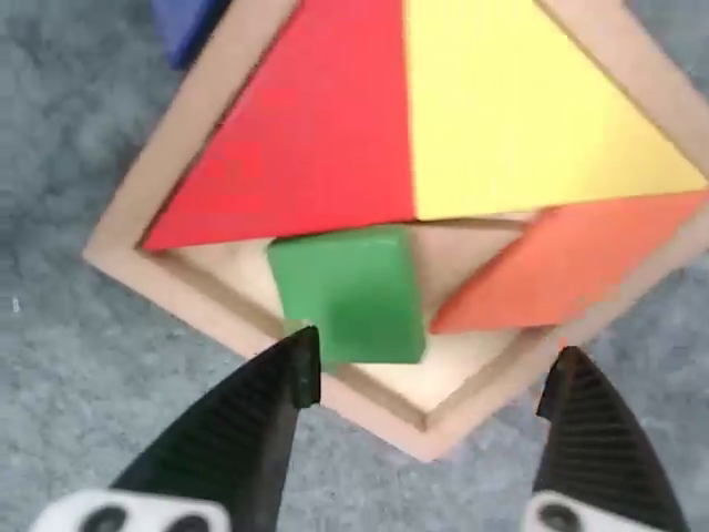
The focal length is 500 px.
Say the depth of the big red triangle at (311, 145). 11.8 cm
which one closer to camera, the big yellow triangle at (521, 123) or the square wooden tray? the big yellow triangle
Please work out how wide the small green square is. 3.8 cm
How far into the scene is the small green square, counting from the camera? 12.9 cm
What's the length of the vector from the square wooden tray at (178, 290) to the big red triangle at (311, 145)? 5.7 cm
